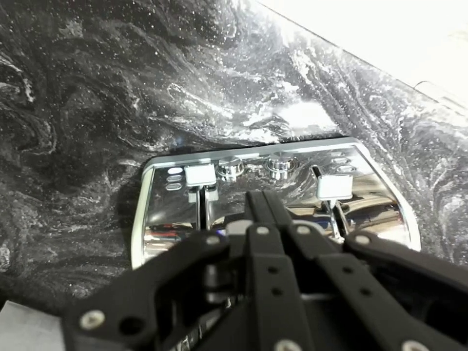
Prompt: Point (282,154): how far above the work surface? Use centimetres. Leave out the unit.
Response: 4.5

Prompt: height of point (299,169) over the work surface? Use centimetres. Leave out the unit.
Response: 6.6

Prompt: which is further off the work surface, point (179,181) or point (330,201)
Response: point (330,201)

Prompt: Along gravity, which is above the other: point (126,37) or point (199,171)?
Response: point (199,171)

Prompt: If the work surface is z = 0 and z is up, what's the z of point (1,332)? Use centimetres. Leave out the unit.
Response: 6.8

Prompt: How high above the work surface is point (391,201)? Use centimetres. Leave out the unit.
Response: 14.3

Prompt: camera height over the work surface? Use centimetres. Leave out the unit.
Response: 41.3

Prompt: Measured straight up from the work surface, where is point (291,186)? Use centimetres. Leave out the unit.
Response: 9.1

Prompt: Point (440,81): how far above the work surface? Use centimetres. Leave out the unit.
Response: 0.0

